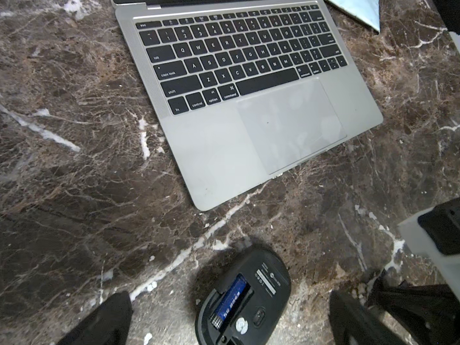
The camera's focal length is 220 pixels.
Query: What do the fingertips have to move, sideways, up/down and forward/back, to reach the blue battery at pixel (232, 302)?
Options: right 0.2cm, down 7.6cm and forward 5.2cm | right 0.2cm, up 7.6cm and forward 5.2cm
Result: right 0.2cm, down 7.6cm and forward 5.2cm
